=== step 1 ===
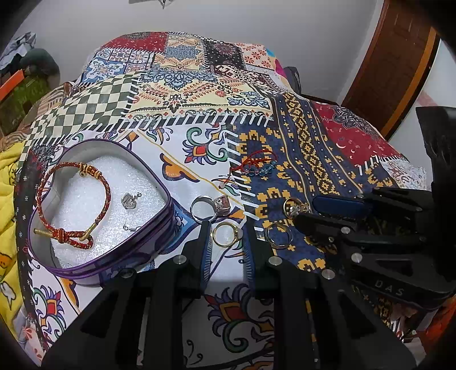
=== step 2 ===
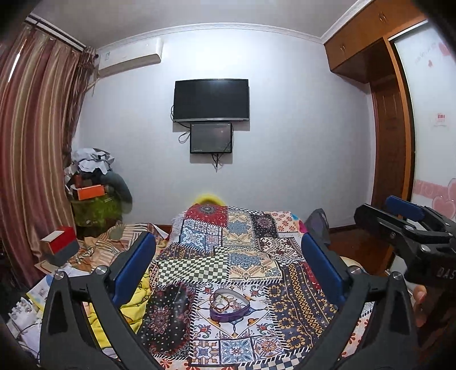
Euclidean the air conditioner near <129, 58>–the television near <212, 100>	111 cm.
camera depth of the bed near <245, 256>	60 cm.
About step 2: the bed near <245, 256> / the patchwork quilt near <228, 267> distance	10 cm.
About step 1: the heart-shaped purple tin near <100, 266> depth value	6 cm.
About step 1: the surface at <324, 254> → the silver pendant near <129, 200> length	14 cm.
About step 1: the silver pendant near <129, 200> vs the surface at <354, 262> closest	The surface at <354, 262>.
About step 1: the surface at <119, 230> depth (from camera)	8 cm.
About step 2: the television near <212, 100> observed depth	150 cm.
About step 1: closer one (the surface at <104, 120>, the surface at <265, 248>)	The surface at <265, 248>.
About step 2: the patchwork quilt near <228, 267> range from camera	52 cm.
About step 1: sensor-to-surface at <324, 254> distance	11 cm.
